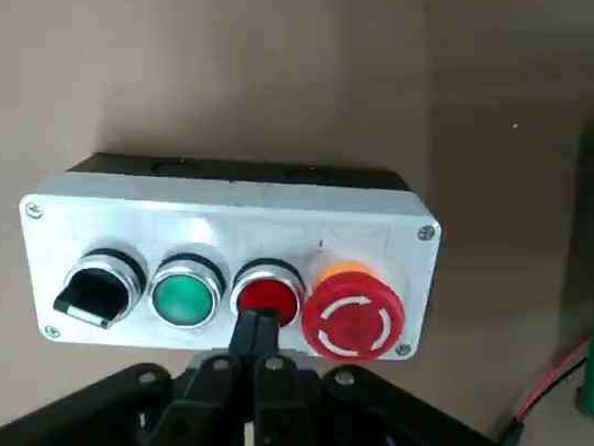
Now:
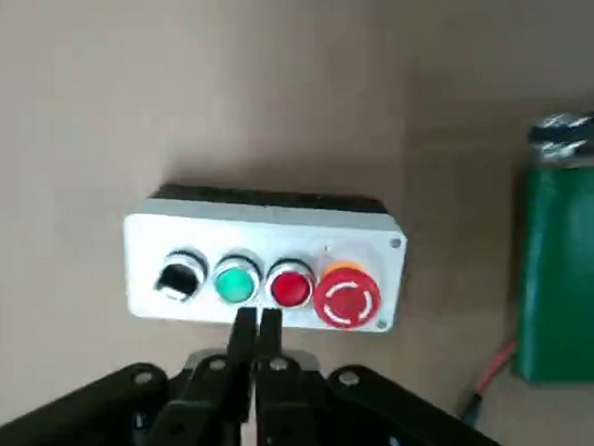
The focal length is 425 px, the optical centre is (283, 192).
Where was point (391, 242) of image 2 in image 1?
[419, 232]
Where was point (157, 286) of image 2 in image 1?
[60, 305]
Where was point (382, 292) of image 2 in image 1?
[406, 308]
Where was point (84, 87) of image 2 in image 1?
out of view
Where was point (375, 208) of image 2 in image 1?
[393, 184]
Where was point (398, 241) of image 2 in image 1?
[429, 230]
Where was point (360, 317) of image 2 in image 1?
[374, 347]
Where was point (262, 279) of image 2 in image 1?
[225, 290]
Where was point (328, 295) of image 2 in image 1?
[324, 316]
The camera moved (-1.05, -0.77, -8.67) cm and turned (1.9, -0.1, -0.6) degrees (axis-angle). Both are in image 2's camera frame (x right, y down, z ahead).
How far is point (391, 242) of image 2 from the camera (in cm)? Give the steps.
Match in image 1: (419, 232)
Lens distortion: small
Corrected for the turn = (419, 232) rotated by (-1.9, 0.1, 0.6) degrees = (420, 248)
Disparity in x = 420 - 391 = 29 px
Pixels from centre = 420 - 283 = 137 px
Depth = (focal length · move right - pixels from centre · move ahead) / disparity = (425 · (-1.05) - 137 · (-8.67)) / 29 = (-446.25 - (-1187.79)) / 29 = 741.54 / 29 = 25.6 cm
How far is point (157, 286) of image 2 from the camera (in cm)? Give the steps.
Match in image 1: (60, 305)
Lens distortion: small
Corrected for the turn = (60, 305) rotated by (-1.9, 0.1, 0.6) degrees = (58, 318)
Disparity in x = 58 - 157 = -99 px
Pixels from centre = 58 - 283 = -225 px
Depth = (focal length · move right - pixels from centre · move ahead) / disparity = (425 · (-1.05) - (-225) · (-8.67)) / (-99) = (-446.25 - 1950.75) / (-99) = -2397 / (-99) = 24.2 cm
